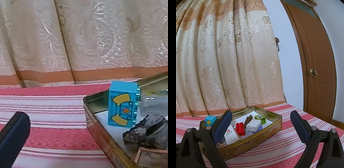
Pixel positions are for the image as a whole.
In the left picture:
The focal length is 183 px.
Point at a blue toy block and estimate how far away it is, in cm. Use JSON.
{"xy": [122, 107], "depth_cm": 25.3}
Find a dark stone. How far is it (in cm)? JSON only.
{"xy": [147, 132], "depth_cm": 20.3}
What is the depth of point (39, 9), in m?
0.387
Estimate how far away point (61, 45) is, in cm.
42.5
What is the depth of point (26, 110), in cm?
34.4
